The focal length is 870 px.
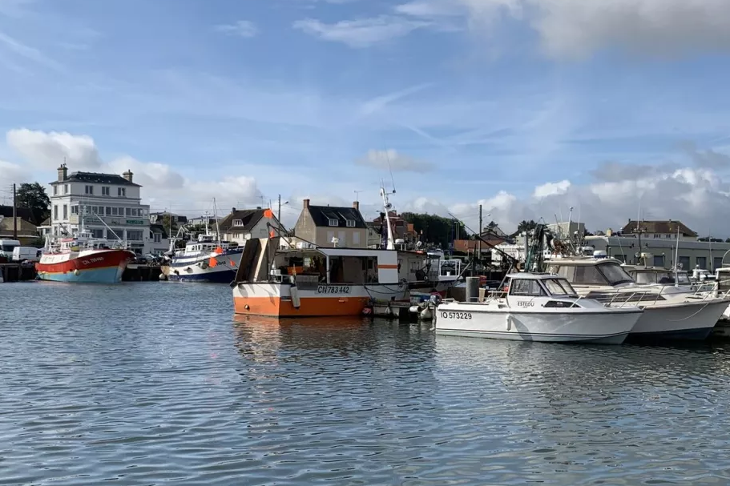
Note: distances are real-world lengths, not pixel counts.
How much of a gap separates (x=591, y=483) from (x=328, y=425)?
528 centimetres

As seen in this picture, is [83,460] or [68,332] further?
[68,332]

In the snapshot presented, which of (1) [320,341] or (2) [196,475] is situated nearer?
(2) [196,475]

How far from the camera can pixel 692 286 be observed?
130 ft

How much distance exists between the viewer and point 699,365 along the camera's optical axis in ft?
81.6

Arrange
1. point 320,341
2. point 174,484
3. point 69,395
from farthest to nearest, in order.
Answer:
point 320,341 → point 69,395 → point 174,484

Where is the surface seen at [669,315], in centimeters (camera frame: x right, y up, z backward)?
(1069, -257, -3017)

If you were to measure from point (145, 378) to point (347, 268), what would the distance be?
24168 mm

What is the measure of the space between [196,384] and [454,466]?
9319mm

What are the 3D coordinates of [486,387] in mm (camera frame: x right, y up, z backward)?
(2840, -3373, -20024)

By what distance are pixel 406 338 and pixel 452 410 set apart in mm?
16503

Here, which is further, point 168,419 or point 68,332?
point 68,332

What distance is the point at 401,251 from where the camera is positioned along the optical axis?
56729mm

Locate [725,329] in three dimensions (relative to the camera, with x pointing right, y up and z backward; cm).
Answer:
(1348, -325, -3205)

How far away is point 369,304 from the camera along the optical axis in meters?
42.8

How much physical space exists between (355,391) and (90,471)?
8.45m

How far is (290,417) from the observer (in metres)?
15.5

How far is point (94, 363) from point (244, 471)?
1305 centimetres

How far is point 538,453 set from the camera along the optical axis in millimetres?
12671

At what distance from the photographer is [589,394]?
18984mm

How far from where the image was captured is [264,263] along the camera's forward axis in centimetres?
4282

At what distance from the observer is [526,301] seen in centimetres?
3099

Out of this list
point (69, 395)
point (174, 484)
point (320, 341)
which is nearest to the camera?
point (174, 484)
